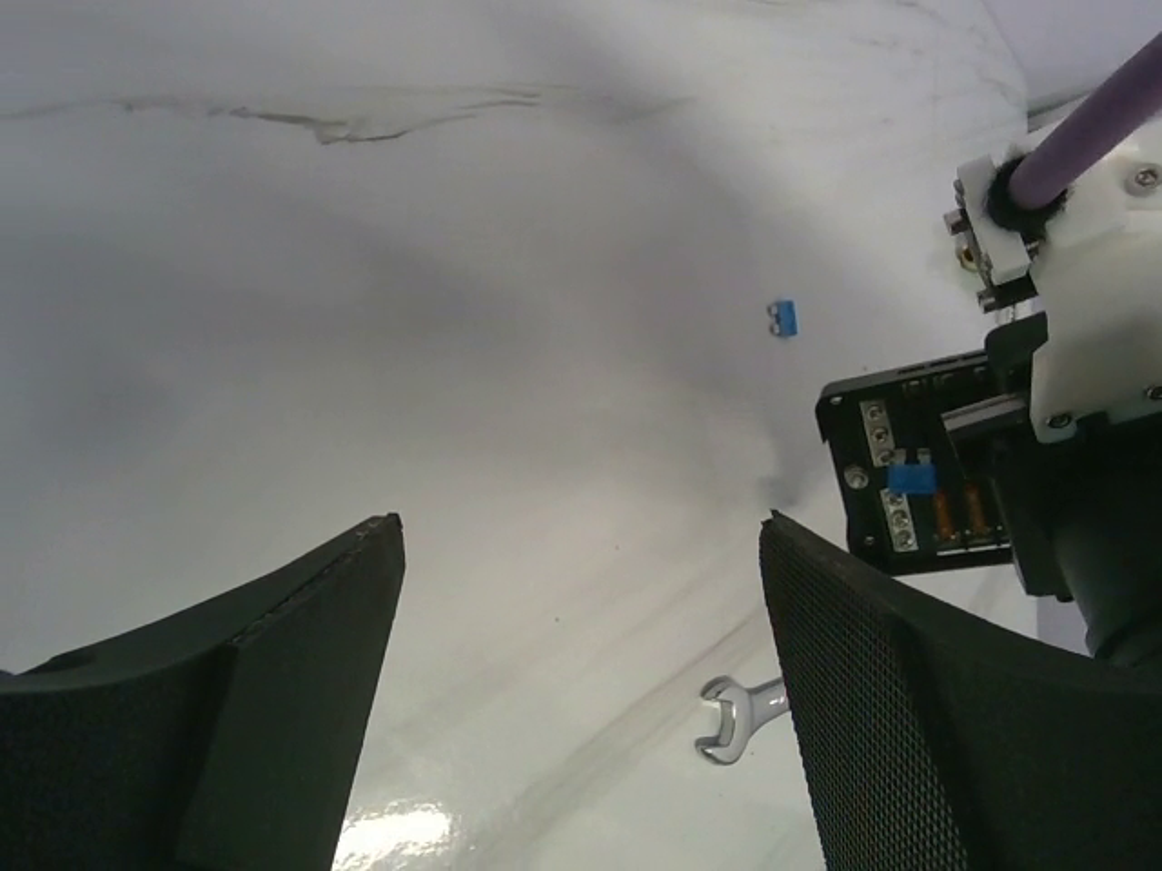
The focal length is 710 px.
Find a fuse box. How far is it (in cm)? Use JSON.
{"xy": [879, 505], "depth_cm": 30.4}
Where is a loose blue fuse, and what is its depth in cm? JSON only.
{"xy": [781, 318], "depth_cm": 36.9}
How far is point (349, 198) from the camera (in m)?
0.211
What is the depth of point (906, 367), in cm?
29.7
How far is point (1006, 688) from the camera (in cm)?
6.3
